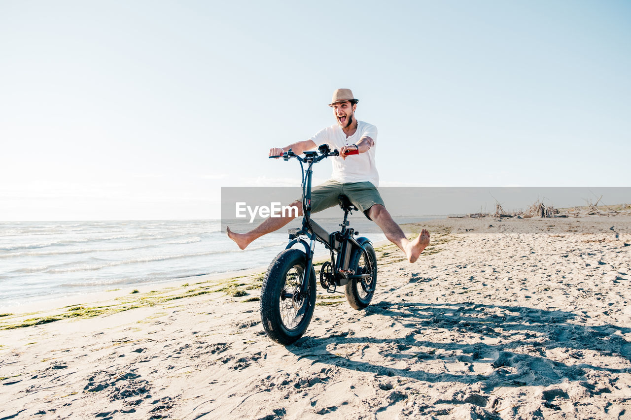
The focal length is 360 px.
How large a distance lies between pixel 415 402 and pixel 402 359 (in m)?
0.66

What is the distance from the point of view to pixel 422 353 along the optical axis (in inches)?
112

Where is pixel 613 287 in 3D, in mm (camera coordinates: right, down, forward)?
(3658, 956, 4445)

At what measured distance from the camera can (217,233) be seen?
27.4 m

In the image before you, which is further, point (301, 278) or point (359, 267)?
point (359, 267)

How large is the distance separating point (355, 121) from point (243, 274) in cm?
589

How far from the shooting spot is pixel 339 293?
210 inches

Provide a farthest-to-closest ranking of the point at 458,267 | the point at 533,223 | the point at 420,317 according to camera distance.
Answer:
the point at 533,223 > the point at 458,267 > the point at 420,317

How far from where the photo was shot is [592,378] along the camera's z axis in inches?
89.4

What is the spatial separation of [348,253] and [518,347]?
1785 mm

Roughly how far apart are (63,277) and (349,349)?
9891 mm

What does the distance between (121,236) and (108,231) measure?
6060 mm

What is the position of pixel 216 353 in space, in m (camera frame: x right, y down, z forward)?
(-0.85, 1.23, 3.10)

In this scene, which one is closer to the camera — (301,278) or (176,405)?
(176,405)

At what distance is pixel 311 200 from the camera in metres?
3.75

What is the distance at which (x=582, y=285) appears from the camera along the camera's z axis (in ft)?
15.2

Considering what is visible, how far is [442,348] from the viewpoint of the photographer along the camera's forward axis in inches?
115

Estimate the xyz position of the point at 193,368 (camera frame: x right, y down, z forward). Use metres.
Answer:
(-0.96, 1.24, 2.84)

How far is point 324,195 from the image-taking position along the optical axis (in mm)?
3840

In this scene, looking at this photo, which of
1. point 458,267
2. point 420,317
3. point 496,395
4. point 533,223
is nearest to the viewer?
point 496,395

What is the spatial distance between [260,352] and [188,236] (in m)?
22.0

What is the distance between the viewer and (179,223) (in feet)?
157

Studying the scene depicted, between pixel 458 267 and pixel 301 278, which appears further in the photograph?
pixel 458 267
